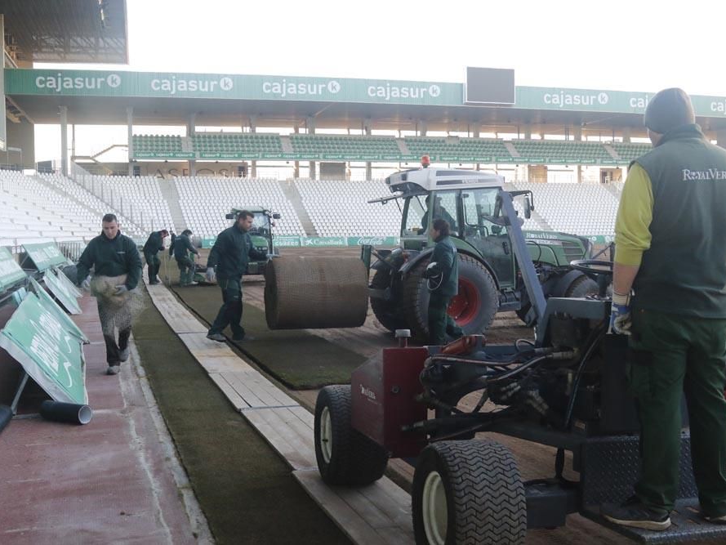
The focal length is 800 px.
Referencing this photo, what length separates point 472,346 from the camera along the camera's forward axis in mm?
3734

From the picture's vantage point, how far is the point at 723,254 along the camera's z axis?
10.0ft

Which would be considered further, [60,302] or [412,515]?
[60,302]

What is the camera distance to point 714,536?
2956mm

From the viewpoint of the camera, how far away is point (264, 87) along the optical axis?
44.9 metres

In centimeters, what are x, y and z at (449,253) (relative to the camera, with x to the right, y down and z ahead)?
(92, -20, 843)

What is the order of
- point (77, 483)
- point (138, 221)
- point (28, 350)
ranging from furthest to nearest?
point (138, 221) > point (28, 350) > point (77, 483)

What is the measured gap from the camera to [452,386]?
146 inches

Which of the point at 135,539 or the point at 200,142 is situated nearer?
the point at 135,539

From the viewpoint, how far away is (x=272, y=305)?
10106 millimetres

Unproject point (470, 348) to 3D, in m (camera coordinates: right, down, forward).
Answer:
(0.51, 0.36, 3.74)

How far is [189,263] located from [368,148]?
32742 mm

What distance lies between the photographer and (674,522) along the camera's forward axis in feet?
9.96

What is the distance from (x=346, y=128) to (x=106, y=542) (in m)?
52.6

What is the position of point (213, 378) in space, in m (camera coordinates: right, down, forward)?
(-1.46, 1.04, 7.83)

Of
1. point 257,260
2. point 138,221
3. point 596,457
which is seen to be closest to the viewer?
point 596,457

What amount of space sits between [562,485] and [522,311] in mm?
7772

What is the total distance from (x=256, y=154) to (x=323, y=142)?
4.60m

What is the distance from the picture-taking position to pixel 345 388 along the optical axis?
466 cm

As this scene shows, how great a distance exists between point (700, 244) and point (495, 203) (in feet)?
24.3

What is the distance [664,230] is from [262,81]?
43659 millimetres

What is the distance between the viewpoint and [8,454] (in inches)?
212

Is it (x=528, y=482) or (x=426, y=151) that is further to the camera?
(x=426, y=151)
